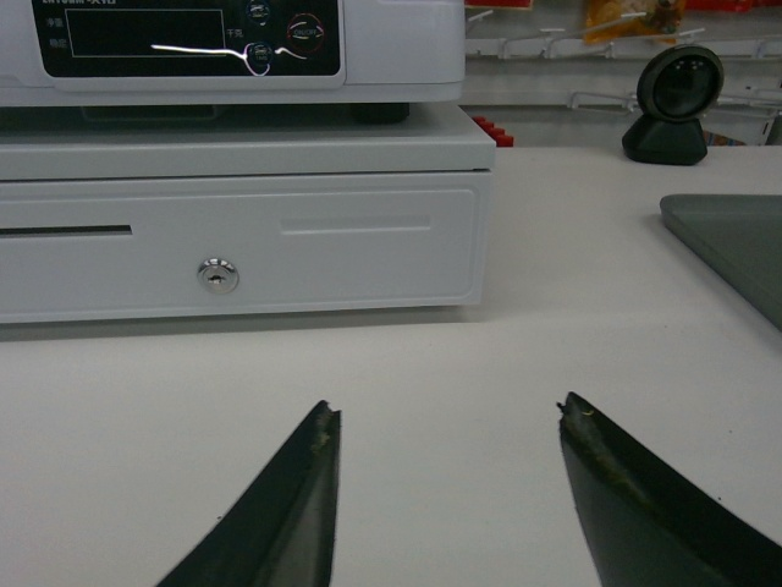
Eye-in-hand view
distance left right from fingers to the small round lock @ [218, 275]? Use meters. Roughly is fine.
left 0.11 m
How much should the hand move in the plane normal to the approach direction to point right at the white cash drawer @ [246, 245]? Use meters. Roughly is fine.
left 0.09 m and down 0.04 m
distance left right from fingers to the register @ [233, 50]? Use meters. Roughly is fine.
left 0.08 m
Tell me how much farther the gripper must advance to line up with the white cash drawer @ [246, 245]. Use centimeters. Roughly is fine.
17 cm
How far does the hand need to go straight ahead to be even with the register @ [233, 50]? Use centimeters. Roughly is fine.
18 cm
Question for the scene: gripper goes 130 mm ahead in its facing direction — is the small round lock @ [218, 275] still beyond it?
yes
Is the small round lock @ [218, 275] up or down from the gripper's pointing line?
down
